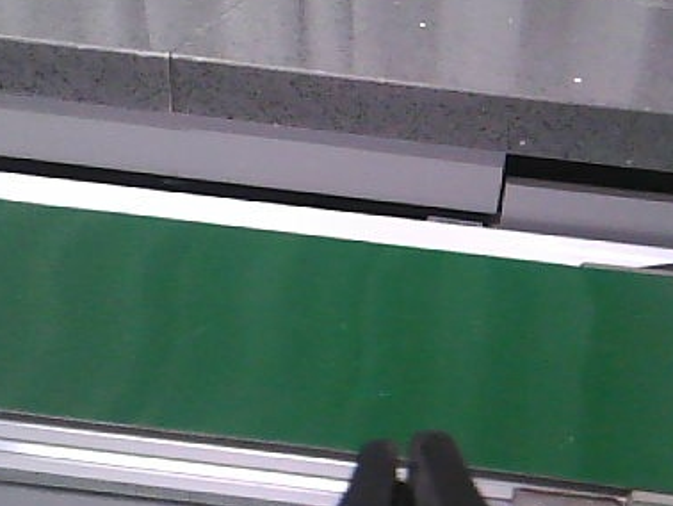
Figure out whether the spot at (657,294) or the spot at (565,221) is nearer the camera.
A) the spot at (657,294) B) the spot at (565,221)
A)
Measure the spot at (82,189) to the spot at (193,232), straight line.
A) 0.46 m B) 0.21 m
B)
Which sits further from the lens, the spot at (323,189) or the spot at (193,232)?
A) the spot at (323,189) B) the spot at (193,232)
A)
